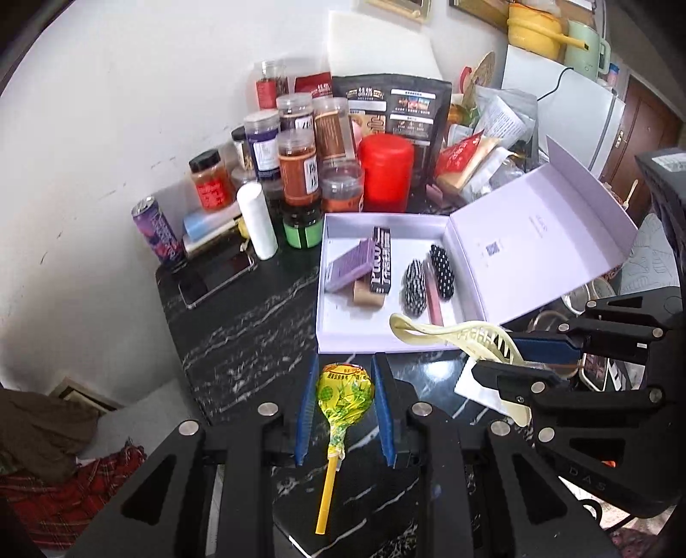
### Tell me the depth offset from the yellow stick at (343, 397) to the cream plastic banana hair clip at (455, 335). Give it in cm. Reply in plain English.
About 3.5 cm.

### Camera-wise, the red cylindrical canister at (386, 172) or the open lilac cardboard box at (356, 335), which is closer? Reply in plain English.
The open lilac cardboard box is closer.

### Determine the distance from the open lilac cardboard box at (356, 335) to the black white-veined marble worktop at (240, 344). Give it in cm. Reply in plain English.
Close to 17.6 cm.

### Check: the black white-veined marble worktop at (240, 344) nearer than 30 cm to camera? Yes or no?
No.

### Given 20 cm, is the point at (232, 310) nearer the camera than that? Yes or no?
No.

### what's the real distance the cream plastic banana hair clip at (455, 335) to the red cylindrical canister at (386, 172)
Give it in cm. Reply in plain English.
Roughly 36.3 cm in a straight line.

### What is the distance between the camera and the point at (448, 97) (cm)? Reply in plain English.
Approximately 37.2 cm.

### Find the depth of the point at (221, 121). Give it in cm. Reply in plain English.
37.5 cm or so.

